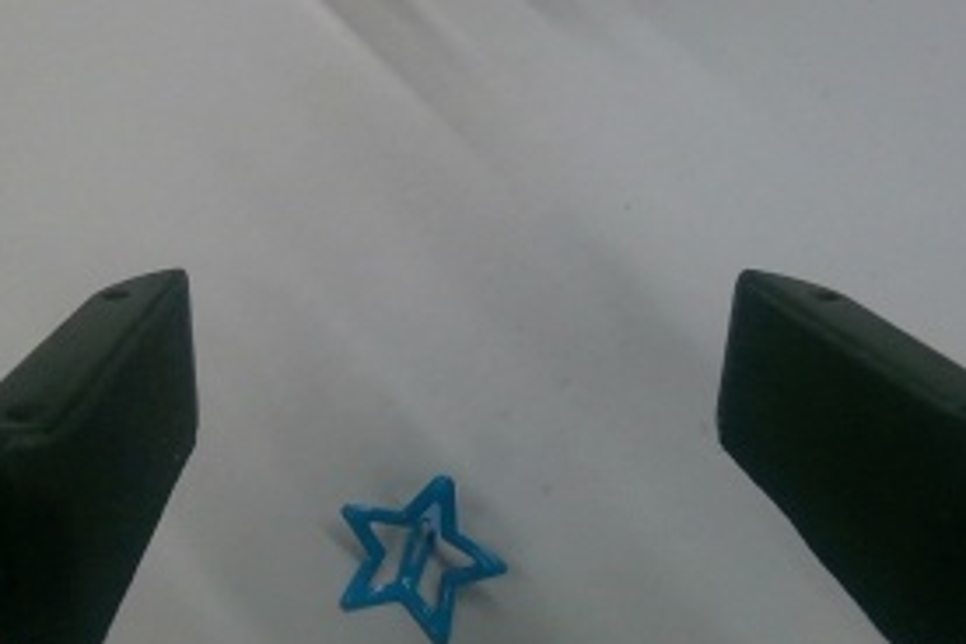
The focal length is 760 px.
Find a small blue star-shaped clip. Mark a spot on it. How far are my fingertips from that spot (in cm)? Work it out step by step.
Where the fingertips would meet: at (437, 310), depth ≈ 11.2 cm
Small blue star-shaped clip: at (432, 519), depth ≈ 15.0 cm
Forward = object depth - fingertip depth = 15.0 - 11.2 = 3.8 cm
Right of the fingertips ≈ 0.2 cm
Down from the fingertips ≈ 4.4 cm
Distance = √(forward² + right² + down²) = √(3.8² + 0.2² + 4.4²) = 5.8 cm
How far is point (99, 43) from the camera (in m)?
0.187
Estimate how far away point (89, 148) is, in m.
0.176
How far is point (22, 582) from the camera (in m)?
0.065
